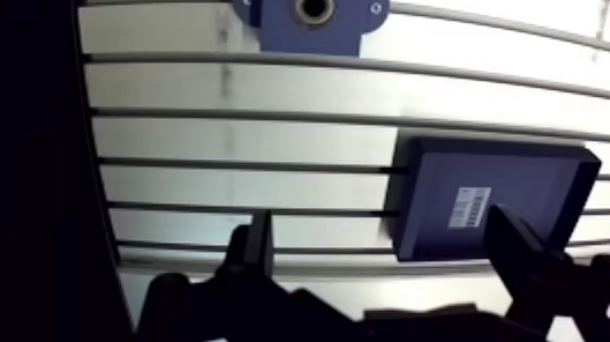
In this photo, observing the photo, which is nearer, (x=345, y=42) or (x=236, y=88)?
(x=345, y=42)

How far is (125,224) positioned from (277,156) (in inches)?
6.94

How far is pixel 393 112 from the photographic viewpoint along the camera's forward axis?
37.7cm

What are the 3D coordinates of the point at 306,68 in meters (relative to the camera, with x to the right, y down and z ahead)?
(0.001, -0.082, 0.352)

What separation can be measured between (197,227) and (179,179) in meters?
0.06

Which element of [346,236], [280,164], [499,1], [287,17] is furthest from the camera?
[346,236]

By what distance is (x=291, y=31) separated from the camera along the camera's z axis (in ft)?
1.02

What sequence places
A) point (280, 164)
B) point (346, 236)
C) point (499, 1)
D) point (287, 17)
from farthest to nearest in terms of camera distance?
point (346, 236), point (280, 164), point (499, 1), point (287, 17)

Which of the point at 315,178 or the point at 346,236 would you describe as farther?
the point at 346,236

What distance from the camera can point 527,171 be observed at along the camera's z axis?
1.350 ft

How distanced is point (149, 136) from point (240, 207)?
0.365 feet

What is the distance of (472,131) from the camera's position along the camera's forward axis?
1.290ft

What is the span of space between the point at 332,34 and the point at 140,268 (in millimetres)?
314

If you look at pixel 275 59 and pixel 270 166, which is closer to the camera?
pixel 275 59

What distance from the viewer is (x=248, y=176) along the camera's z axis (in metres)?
0.40

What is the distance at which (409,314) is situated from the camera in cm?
51.0

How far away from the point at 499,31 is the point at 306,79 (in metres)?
0.17

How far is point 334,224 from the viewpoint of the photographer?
0.44m

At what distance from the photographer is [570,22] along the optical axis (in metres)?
0.34

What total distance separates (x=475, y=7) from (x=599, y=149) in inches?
9.02

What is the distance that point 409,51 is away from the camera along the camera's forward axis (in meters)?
0.35

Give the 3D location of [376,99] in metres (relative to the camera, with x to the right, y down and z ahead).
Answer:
(0.061, -0.060, 0.370)

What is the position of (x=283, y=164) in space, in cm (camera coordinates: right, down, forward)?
(-2.0, -0.6, 40.3)
